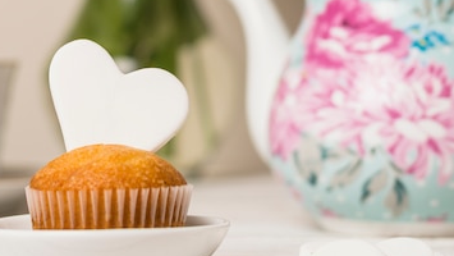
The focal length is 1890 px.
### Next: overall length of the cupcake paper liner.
5.8 cm

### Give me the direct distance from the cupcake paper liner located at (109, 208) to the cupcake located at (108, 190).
0.7 cm

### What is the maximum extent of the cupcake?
6.0 cm

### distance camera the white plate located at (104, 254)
66.9 cm

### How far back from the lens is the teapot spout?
100.3 cm

